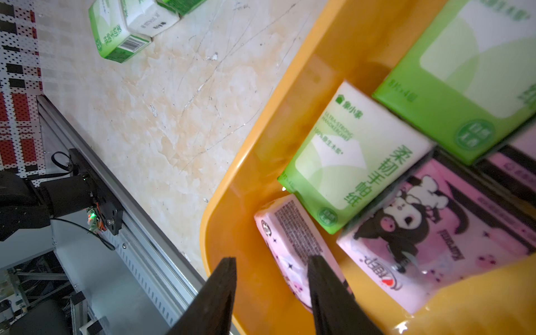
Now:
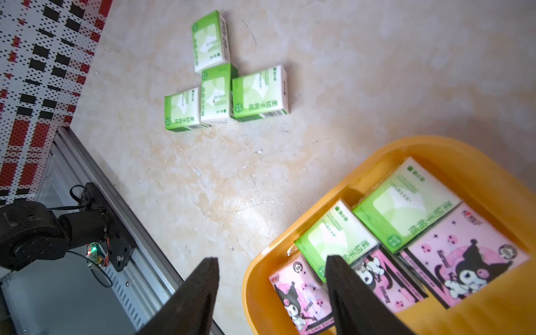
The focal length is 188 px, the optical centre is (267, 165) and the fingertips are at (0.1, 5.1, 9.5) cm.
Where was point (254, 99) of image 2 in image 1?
out of view
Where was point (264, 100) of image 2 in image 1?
out of view
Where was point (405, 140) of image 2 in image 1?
out of view
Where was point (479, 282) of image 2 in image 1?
out of view
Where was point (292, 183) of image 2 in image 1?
[263, 94]
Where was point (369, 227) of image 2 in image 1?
[409, 120]
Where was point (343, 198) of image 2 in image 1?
[351, 80]
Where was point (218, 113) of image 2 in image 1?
[141, 2]
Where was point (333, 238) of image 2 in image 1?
[337, 157]
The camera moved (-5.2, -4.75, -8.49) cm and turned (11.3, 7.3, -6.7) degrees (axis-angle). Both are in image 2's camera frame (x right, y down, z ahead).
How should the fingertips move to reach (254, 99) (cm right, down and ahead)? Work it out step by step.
Match in image 1: out of view, so can't triangulate
Estimated depth ≈ 24.3 cm
Right of the camera ≈ -1.8 cm
Down from the camera ≈ -8.0 cm
From the fingertips = (right, down, depth) - fingertips = (-1.8, -8.0, 24.3) - (0.1, 5.1, 9.5) = (-1.9, -13.1, 14.8) cm
Would closing now pinch that exact spot? no
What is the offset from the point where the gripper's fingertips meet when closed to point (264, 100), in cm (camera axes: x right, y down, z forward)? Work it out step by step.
Match in image 1: out of view, so can't triangulate
Estimated depth ≈ 23.8 cm
Right of the camera ≈ -0.4 cm
Down from the camera ≈ -7.6 cm
From the fingertips = (right, down, depth) - fingertips = (-0.4, -7.6, 23.8) - (0.1, 5.1, 9.5) = (-0.5, -12.7, 14.3) cm
Would closing now pinch that exact spot? no
